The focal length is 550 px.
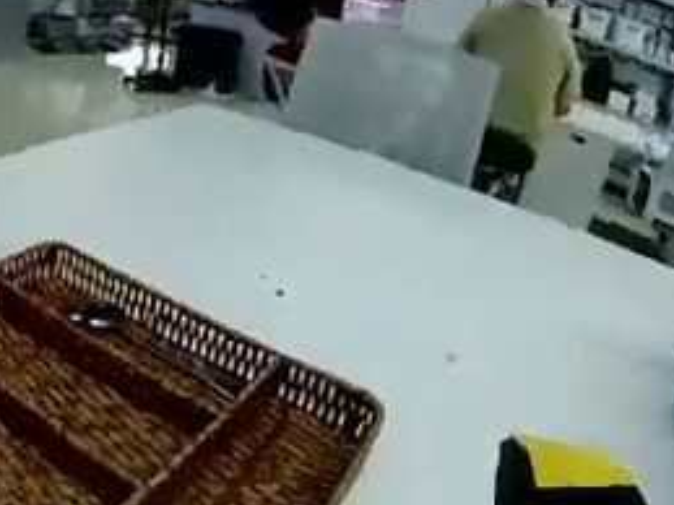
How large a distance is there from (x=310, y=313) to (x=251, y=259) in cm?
11.5

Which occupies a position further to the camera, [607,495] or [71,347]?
[71,347]

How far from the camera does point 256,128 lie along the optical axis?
1.12 metres

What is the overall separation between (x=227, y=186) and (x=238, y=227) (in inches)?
5.41

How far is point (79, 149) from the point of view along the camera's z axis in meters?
0.81

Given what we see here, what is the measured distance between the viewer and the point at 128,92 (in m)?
4.04

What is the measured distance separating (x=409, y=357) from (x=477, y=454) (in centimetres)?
13.0

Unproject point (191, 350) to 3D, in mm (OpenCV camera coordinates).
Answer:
(-124, 86, 460)

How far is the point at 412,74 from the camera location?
3.807ft

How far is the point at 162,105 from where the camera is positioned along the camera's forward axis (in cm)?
392.6

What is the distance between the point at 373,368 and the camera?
1.742ft

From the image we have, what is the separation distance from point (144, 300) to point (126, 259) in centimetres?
13.4

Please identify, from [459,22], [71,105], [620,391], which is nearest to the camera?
[620,391]

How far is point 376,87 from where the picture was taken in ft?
3.87

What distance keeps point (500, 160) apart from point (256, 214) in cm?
179.8

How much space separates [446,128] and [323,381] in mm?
848

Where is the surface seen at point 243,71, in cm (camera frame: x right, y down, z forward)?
(-75.3, -153.7, 444.5)

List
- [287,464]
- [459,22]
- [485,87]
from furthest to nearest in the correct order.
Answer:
[459,22]
[485,87]
[287,464]

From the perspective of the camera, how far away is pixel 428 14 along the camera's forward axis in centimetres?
463.2

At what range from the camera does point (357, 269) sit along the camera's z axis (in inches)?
27.23

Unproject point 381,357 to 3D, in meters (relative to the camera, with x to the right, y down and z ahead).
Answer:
(0.047, 0.105, 0.548)

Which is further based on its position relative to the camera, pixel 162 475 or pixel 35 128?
pixel 35 128

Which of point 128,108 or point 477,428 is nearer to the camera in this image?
point 477,428
